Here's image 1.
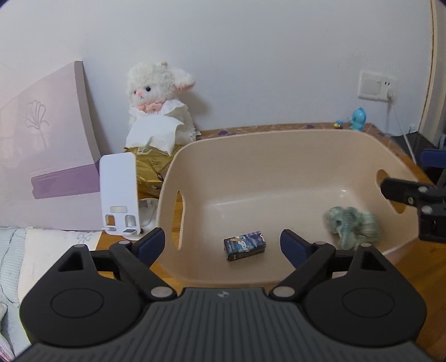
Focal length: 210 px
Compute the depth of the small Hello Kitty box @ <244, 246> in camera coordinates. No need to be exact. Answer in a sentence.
I'd say 26 centimetres.
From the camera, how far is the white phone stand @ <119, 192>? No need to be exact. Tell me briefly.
About 27 centimetres.
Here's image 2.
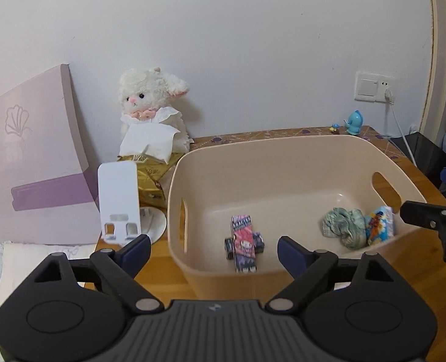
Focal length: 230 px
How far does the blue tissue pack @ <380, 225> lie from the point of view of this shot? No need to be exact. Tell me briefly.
Looks like 25 centimetres.
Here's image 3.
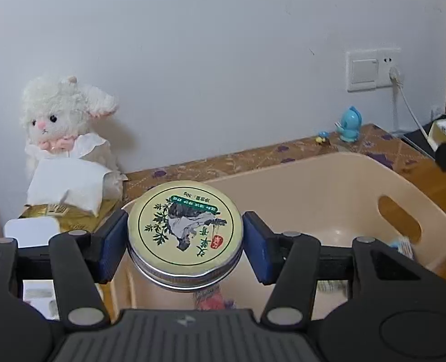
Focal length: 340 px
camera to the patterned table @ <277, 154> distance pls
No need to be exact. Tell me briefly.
Roughly 66 centimetres from the viewpoint.
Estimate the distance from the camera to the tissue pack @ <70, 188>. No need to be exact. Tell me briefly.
Roughly 40 centimetres from the viewpoint.
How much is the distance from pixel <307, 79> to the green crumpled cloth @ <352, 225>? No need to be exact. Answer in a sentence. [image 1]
It comes to 42 centimetres.
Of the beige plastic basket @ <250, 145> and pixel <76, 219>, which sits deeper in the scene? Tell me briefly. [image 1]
Looks like pixel <76, 219>.
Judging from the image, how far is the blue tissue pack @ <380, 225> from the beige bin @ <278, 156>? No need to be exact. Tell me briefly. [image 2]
About 18 centimetres.
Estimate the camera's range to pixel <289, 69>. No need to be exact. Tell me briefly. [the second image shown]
Looks like 52 centimetres.
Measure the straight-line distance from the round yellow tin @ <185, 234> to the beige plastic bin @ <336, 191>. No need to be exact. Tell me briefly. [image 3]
Around 32 centimetres, point to point.
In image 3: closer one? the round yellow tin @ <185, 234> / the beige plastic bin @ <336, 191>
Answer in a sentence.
The round yellow tin is closest.
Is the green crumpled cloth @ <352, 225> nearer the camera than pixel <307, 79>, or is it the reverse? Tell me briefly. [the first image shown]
Looks like the green crumpled cloth @ <352, 225>.
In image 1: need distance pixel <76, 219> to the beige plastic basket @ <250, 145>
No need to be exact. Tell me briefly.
Roughly 68 centimetres in a straight line.
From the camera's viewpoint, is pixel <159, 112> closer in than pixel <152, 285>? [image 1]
No.
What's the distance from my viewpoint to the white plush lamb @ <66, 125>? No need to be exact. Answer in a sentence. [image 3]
That's 45 centimetres.
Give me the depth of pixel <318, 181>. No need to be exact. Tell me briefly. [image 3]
Estimated at 41 centimetres.
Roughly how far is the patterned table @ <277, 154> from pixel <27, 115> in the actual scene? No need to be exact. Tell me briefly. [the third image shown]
About 46 centimetres, straight-line.
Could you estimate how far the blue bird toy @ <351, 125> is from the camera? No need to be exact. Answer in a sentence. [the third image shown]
It's roughly 66 centimetres from the lens.
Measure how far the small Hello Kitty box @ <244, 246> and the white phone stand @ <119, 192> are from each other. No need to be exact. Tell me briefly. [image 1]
roughly 19 centimetres
